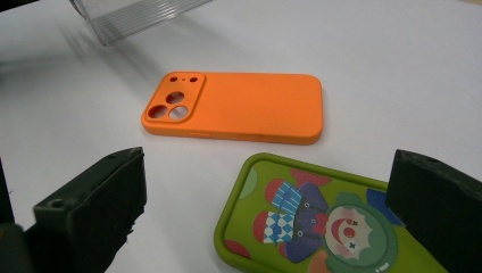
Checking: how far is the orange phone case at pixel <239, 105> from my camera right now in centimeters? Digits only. 21.0
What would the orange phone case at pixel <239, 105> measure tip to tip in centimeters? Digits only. 15.0
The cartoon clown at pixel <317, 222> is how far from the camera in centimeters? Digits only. 14.3
